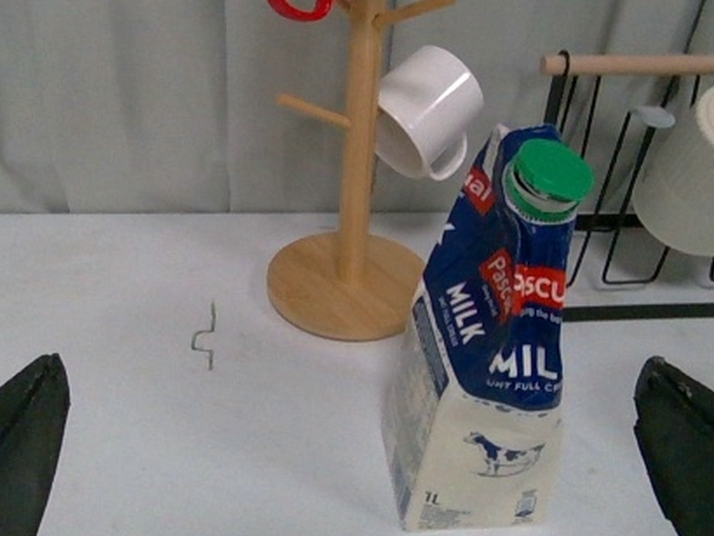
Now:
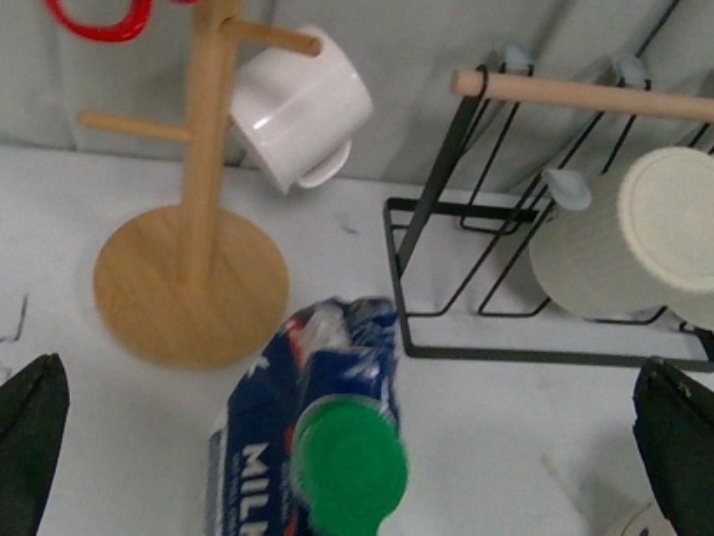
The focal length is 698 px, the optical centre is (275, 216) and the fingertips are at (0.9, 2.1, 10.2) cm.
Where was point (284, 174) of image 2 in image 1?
[425, 150]
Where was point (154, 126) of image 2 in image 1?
[326, 111]
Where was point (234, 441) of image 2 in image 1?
[436, 292]
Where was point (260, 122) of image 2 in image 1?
[402, 110]
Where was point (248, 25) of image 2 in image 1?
[393, 16]
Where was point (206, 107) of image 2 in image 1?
[363, 94]
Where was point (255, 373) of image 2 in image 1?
[444, 237]
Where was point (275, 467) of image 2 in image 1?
[477, 291]
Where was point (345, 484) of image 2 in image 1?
[554, 174]
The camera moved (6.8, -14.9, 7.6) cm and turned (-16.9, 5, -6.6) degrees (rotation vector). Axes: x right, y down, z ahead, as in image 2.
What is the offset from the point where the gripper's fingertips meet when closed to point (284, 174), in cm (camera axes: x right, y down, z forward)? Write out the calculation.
Same point in image 1: (425, 150)
Lens distortion: small
Without the rotation = (425, 150) rotated by (16.9, -5, 6.6) degrees = (390, -51)
Parallax in y = -51 − 174 = -225 px
Pixels from centre = -51 − 216 = -267 px
Depth = (focal length × move down − pixels from centre × move ahead) ÷ parallax = (698 × (-14.9) − (-267) × 7.6) ÷ (-225) = (-10400.2 − (-2029.2)) ÷ (-225) = -8371 ÷ (-225) = 37.2 cm
Right of the camera = (x − centre x) × depth ÷ focal length = (284 − 275) × 37.2 ÷ 698 = 0.5 cm
Down from the camera = (y − centre y) × depth ÷ focal length = (174 − 216) × 37.2 ÷ 698 = -2.2 cm
Offset = (right, down, depth) − fingertips = (0.5, -2.2, 37.2) − (0.9, 2.1, 10.2) = (-0.4, -4.3, 27.0) cm
Is that point where the fingertips would close? no
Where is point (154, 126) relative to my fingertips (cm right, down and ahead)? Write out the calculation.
Same point in image 1: (326, 111)
Lens distortion: small
Without the rotation = (326, 111) rotated by (16.9, -5, 6.6) degrees = (292, -111)
Parallax in y = -111 − 126 = -237 px
Pixels from centre = -111 − 216 = -327 px
Depth = (focal length × move down − pixels from centre × move ahead) ÷ parallax = (698 × (-14.9) − (-327) × 7.6) ÷ (-237) = (-10400.2 − (-2485.2)) ÷ (-237) = -7915 ÷ (-237) = 33.4 cm
Right of the camera = (x − centre x) × depth ÷ focal length = (154 − 275) × 33.4 ÷ 698 = -5.8 cm
Down from the camera = (y − centre y) × depth ÷ focal length = (126 − 216) × 33.4 ÷ 698 = -4.3 cm
Offset = (right, down, depth) − fingertips = (-5.8, -4.3, 33.4) − (0.9, 2.1, 10.2) = (-6.7, -6.4, 23.2) cm
Is that point where the fingertips would close? no
